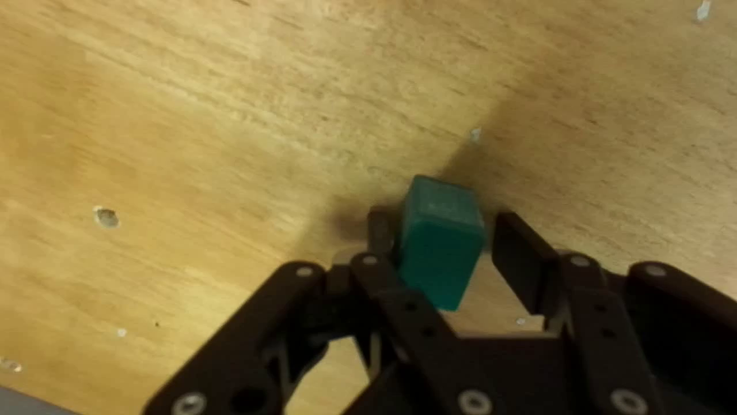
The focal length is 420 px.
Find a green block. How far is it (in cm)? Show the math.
Location: (444, 234)
Edges: (401, 233), (479, 255)
Apparent size = sqrt((479 - 401)^2 + (255 - 233)^2) = 81 px
True size ≈ 2.8 cm
Depth = focal length * true size / apparent size = 420 * 2.8 / 81 = 14.5 cm
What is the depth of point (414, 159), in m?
0.164
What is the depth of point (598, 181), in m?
0.159
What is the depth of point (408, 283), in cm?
15.2
